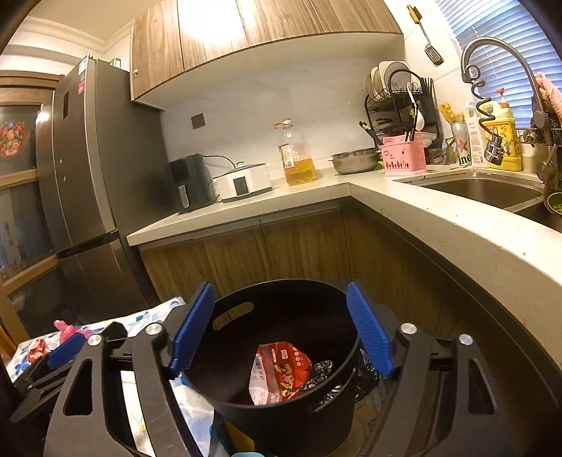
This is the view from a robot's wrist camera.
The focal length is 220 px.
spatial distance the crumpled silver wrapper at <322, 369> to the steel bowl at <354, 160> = 0.949 m
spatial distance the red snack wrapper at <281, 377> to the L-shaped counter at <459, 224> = 0.362 m
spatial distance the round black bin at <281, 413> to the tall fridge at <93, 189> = 1.019 m
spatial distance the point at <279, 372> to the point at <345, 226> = 0.571 m
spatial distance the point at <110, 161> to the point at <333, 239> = 1.059 m
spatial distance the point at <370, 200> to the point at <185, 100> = 1.366 m
